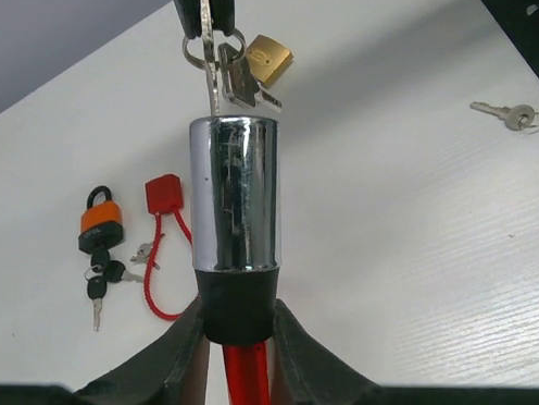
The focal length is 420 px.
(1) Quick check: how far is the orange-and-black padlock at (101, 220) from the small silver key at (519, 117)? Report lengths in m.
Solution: 0.365 m
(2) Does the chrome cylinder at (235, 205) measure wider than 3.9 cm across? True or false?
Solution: false
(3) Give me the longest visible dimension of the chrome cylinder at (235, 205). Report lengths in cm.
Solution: 3.8 cm
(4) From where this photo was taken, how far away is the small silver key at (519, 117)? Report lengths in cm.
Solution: 30.1 cm
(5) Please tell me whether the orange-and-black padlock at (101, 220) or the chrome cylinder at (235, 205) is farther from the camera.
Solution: the orange-and-black padlock
